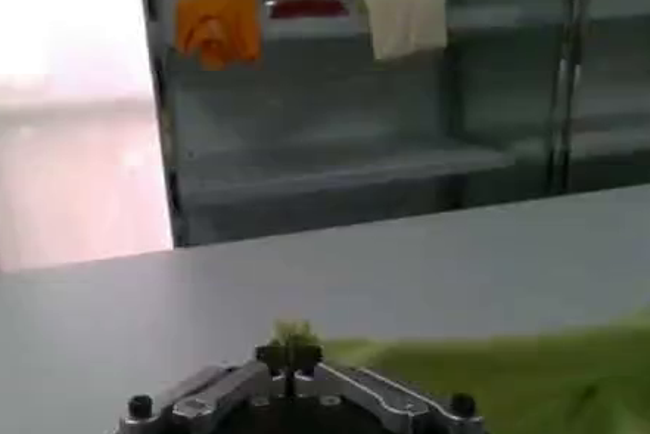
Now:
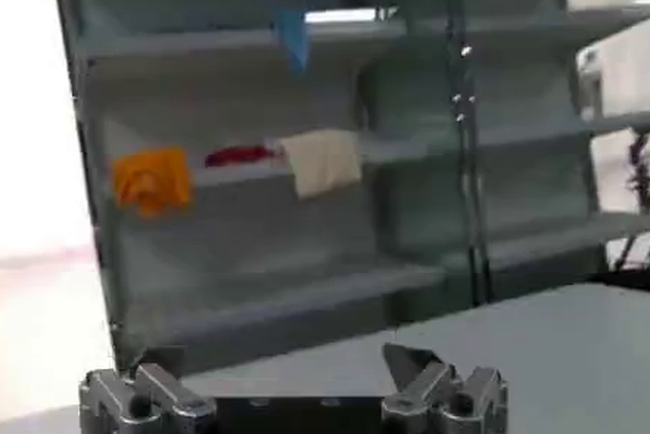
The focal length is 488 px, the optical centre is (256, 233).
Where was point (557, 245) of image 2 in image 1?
[641, 142]
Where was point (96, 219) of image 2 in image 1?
[157, 65]
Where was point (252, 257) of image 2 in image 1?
[308, 126]
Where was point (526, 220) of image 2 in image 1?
[605, 113]
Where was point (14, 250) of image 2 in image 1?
[60, 98]
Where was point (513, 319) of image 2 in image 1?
[622, 209]
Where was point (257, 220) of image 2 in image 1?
[316, 86]
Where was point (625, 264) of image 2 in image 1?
out of view
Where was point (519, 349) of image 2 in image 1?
[637, 239]
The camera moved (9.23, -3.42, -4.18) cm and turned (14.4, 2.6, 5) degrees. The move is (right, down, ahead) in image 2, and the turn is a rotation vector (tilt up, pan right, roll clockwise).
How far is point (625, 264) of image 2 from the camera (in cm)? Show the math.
Match in image 1: out of view, so can't triangulate
Depth ≈ 207.4 cm
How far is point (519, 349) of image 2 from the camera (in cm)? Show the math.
Match in image 1: (637, 239)
Lens distortion: small
Without the rotation = (637, 239) rotated by (-14.4, -2.6, -5) degrees = (616, 329)
Parallax in x = 616 - 519 = 97 px
Pixels from centre = 616 - 256 = 360 px
Depth = (focal length · move right - pixels from centre · move ahead) / parallax = (488 · 9.23 - 360 · (-4.18)) / 97 = (4504.24 - (-1504.8)) / 97 = 6009.04 / 97 = 61.9 cm
